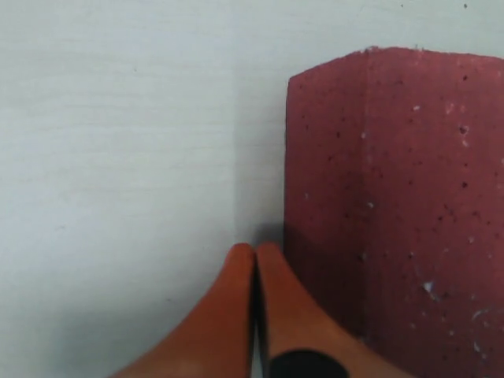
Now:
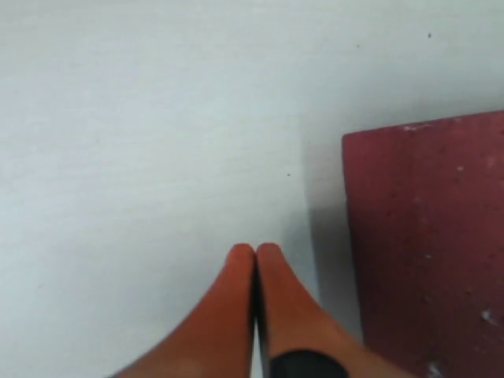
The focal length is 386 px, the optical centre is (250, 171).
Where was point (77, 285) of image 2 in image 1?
[108, 231]
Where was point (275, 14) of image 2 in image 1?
out of view
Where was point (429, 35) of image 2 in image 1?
[467, 5]
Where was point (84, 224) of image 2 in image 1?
[120, 163]
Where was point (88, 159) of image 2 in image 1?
[129, 89]
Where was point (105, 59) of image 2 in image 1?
out of view
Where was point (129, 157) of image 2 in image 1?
[173, 93]
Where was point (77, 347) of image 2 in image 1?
[103, 301]
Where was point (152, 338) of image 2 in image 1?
[185, 294]
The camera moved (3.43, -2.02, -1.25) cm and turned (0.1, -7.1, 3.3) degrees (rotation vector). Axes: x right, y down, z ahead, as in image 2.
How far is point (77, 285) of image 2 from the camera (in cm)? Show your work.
In image 1: (108, 231)
Lens distortion: small
Corrected for the turn = (108, 231) rotated by (-0.1, 7.1, -3.3) degrees = (164, 236)
Shift in x = 164 − 77 = 87 px
Pixels from centre = 164 − 250 = -86 px
Depth = (focal length × move right − pixels from centre × move ahead) ÷ shift = (386 × 3.43 − (-86) × (-1.25)) ÷ 87 = (1323.98 − 107.5) ÷ 87 = 1216.48 ÷ 87 = 14.0 cm
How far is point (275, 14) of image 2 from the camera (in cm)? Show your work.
In image 1: out of view, so can't triangulate
Estimated depth ≈ 15.8 cm
